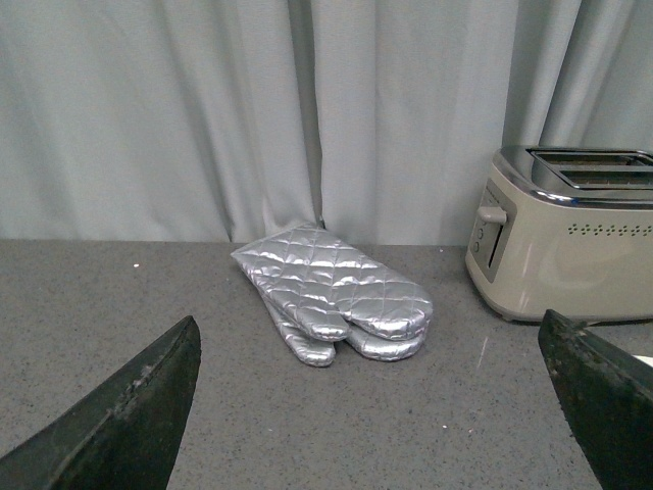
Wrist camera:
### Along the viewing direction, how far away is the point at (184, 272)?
60.7 cm

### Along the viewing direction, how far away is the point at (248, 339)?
49.4 cm

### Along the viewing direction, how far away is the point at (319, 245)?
60.3 cm

